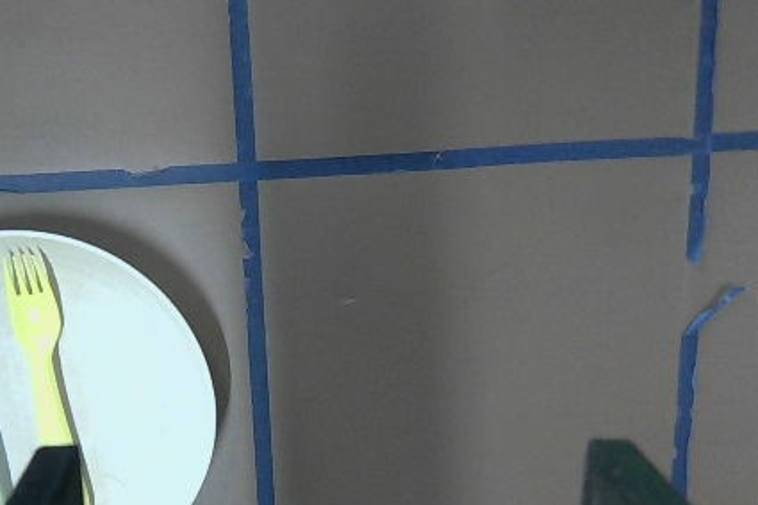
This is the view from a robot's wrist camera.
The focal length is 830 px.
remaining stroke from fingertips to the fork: 10.9 inches
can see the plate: yes
